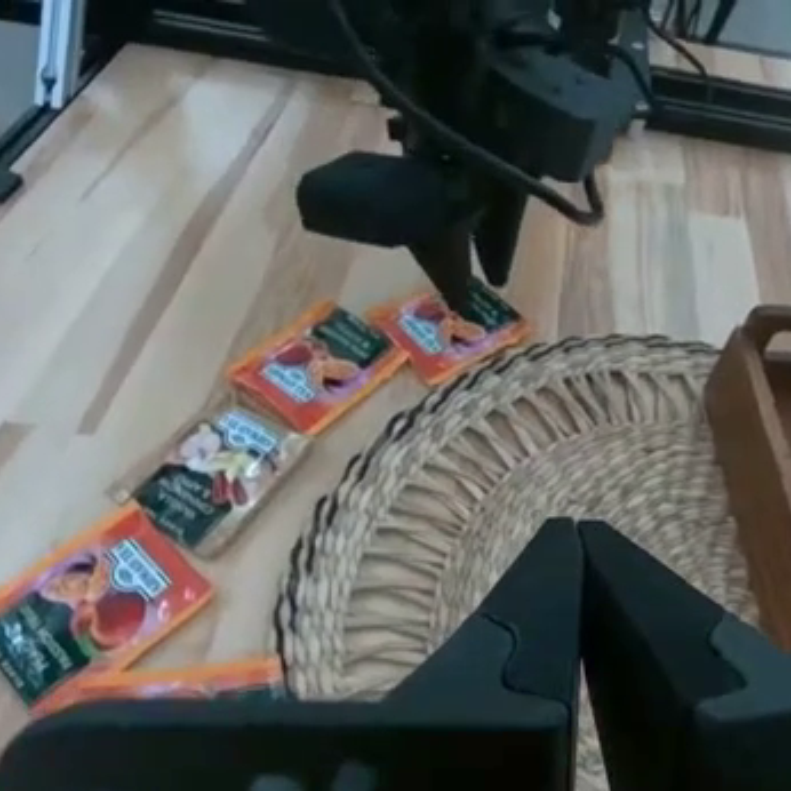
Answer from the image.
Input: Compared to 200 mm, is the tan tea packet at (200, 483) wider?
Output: No.
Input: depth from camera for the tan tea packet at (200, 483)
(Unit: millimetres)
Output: 344
